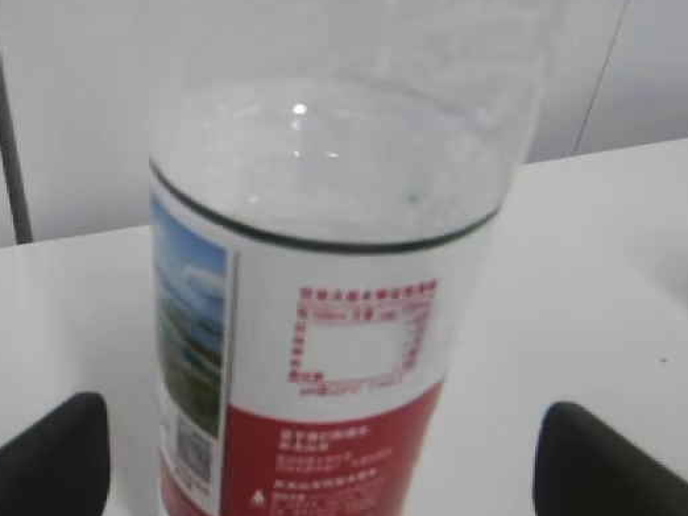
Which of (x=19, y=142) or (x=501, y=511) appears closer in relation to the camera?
(x=501, y=511)

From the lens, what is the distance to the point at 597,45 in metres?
0.421

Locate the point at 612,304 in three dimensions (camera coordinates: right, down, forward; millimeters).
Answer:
(105, 18, 262)

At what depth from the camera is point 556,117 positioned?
0.439 metres

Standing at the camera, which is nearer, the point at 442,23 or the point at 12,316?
the point at 12,316

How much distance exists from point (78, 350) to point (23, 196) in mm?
114

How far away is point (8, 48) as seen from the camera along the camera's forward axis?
0.253 meters

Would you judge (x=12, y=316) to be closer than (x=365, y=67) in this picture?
Yes

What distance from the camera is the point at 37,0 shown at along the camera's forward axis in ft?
0.815

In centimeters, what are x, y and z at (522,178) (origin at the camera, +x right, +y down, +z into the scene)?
(9.8, -4.4, 36.1)

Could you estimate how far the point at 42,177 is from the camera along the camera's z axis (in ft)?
0.928

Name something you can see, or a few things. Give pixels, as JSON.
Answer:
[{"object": "bottle", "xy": [318, 356]}]

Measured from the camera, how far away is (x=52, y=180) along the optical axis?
28.5cm

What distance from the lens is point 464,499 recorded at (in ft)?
0.580

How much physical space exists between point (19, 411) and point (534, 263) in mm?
204

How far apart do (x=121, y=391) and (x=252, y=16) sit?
18.4cm

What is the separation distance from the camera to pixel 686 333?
251 millimetres

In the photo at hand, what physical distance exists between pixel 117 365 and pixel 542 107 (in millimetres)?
327
